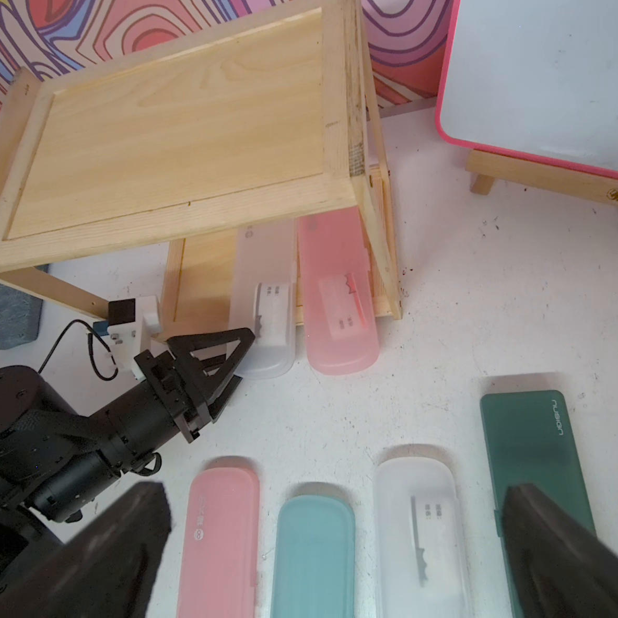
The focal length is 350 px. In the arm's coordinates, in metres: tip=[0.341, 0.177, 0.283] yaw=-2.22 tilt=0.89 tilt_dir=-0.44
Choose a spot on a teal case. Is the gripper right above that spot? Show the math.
Teal case: at (313, 551)
Spot straight below the gripper: (408, 475)
Error right in the image ≈ -0.091 m
Error up in the image ≈ -0.063 m
Image right, in the arm's axes = (cos(yaw), sin(yaw)) = (cos(-2.22), sin(-2.22)) = (-0.605, -0.797)
Image up, in the arm's axes = (-sin(yaw), cos(yaw)) = (0.797, -0.605)
Move = error right × image right + error up × image up = -0.091 × (-0.605, -0.797) + (-0.063) × (0.797, -0.605) = (0.005, 0.111) m
Goal = tip + move = (0.341, 0.177) + (0.005, 0.111) = (0.346, 0.288) m
Length of the move = √(0.005² + 0.111²) = 0.111 m
Lined up (within 0.02 m)? 0.111 ≥ 0.02, so no
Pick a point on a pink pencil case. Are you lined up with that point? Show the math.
Pink pencil case: at (223, 505)
Spot straight below the gripper: (408, 475)
Error right in the image ≈ -0.187 m
Error up in the image ≈ -0.030 m
Image right, in the arm's axes = (cos(yaw), sin(yaw)) = (cos(-2.22), sin(-2.22)) = (-0.605, -0.797)
Image up, in the arm's axes = (-sin(yaw), cos(yaw)) = (0.797, -0.605)
Move = error right × image right + error up × image up = -0.187 × (-0.605, -0.797) + (-0.030) × (0.797, -0.605) = (0.089, 0.167) m
Goal = tip + move = (0.341, 0.177) + (0.089, 0.167) = (0.430, 0.344) m
Length of the move = √(0.089² + 0.167²) = 0.189 m
Lined up (within 0.02 m)? 0.189 ≥ 0.02, so no
